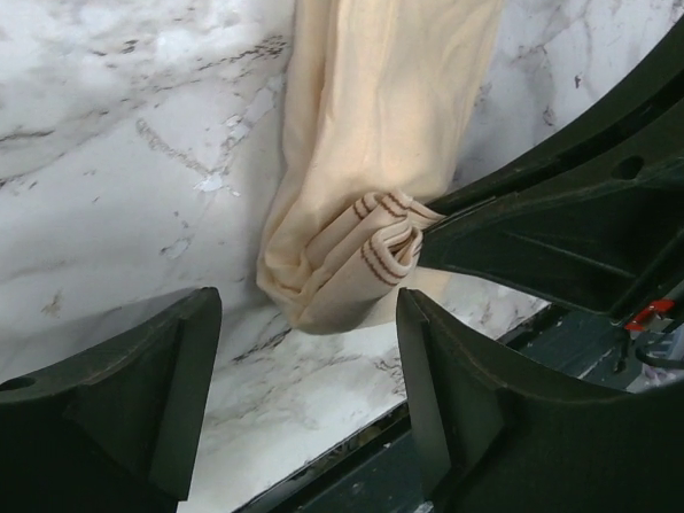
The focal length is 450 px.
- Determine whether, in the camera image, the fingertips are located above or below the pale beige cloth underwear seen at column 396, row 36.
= Below.
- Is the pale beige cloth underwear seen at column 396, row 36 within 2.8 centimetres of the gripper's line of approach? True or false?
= False.
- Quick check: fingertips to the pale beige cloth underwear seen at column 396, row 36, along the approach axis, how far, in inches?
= 3
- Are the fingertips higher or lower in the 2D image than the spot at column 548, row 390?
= Higher.
